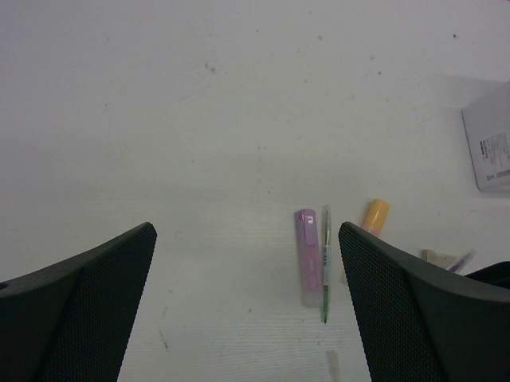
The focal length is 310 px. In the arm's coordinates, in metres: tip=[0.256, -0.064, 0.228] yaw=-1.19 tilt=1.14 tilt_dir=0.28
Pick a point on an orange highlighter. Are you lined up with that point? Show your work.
Orange highlighter: at (378, 211)
Spot straight below the gripper: (208, 268)
Error right in the picture ≈ 0.213 m
Error up in the picture ≈ 0.073 m
Picture right, in the arm's axes = (cos(yaw), sin(yaw)) = (cos(-1.19), sin(-1.19)) = (0.372, -0.928)
Picture up, in the arm's axes = (-sin(yaw), cos(yaw)) = (0.928, 0.372)
Move = error right × picture right + error up × picture up = 0.213 × (0.372, -0.928) + 0.073 × (0.928, 0.372) = (0.147, -0.171) m
Goal = tip + move = (0.256, -0.064) + (0.147, -0.171) = (0.403, -0.235) m
Length of the move = √(0.147² + (-0.171)²) = 0.225 m
Lined up (within 0.02 m)? 0.225 ≥ 0.02, so no
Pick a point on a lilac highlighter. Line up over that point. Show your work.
Lilac highlighter: at (307, 235)
Spot straight below the gripper: (208, 268)
Error right in the picture ≈ 0.115 m
Error up in the picture ≈ 0.039 m
Picture right, in the arm's axes = (cos(yaw), sin(yaw)) = (cos(-1.19), sin(-1.19)) = (0.372, -0.928)
Picture up, in the arm's axes = (-sin(yaw), cos(yaw)) = (0.928, 0.372)
Move = error right × picture right + error up × picture up = 0.115 × (0.372, -0.928) + 0.039 × (0.928, 0.372) = (0.079, -0.092) m
Goal = tip + move = (0.256, -0.064) + (0.079, -0.092) = (0.335, -0.156) m
Length of the move = √(0.079² + (-0.092)²) = 0.121 m
Lined up before moving (within 0.02 m)? 0.121 ≥ 0.02, so no
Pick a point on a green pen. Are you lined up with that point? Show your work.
Green pen: at (327, 267)
Spot straight below the gripper: (208, 268)
Error right in the picture ≈ 0.143 m
Error up in the picture ≈ 0.003 m
Picture right, in the arm's axes = (cos(yaw), sin(yaw)) = (cos(-1.19), sin(-1.19)) = (0.372, -0.928)
Picture up, in the arm's axes = (-sin(yaw), cos(yaw)) = (0.928, 0.372)
Move = error right × picture right + error up × picture up = 0.143 × (0.372, -0.928) + 0.003 × (0.928, 0.372) = (0.056, -0.132) m
Goal = tip + move = (0.256, -0.064) + (0.056, -0.132) = (0.312, -0.196) m
Length of the move = √(0.056² + (-0.132)²) = 0.143 m
Lined up (within 0.02 m)? 0.143 ≥ 0.02, so no
